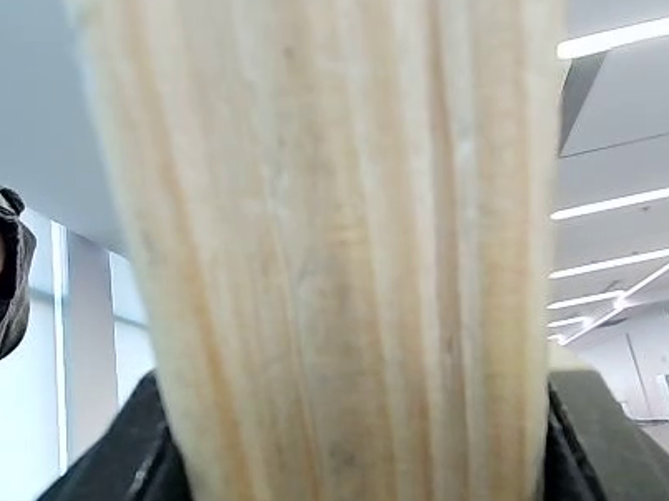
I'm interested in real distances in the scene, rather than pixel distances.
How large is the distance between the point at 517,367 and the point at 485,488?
0.055 ft

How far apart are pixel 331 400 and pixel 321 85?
0.120ft

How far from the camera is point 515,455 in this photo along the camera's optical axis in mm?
59

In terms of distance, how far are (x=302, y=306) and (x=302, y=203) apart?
0.039 feet

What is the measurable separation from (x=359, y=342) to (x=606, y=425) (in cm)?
3.2

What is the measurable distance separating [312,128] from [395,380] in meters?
0.031

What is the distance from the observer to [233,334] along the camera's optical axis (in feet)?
0.197

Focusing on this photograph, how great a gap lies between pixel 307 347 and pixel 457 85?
3.4 centimetres

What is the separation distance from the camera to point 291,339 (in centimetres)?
6.0

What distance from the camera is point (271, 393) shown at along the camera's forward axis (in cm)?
6.0

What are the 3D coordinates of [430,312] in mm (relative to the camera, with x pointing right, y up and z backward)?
(11, -7, -58)

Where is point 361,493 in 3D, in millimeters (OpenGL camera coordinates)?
(3, -31, -61)

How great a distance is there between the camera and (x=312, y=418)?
0.198ft

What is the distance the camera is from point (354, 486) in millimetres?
61

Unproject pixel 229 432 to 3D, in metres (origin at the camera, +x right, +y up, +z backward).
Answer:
(-0.013, -0.023, -0.061)

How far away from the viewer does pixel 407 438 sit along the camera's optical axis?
5.9cm

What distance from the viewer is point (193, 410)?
61 mm

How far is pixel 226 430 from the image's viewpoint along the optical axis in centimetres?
6.1
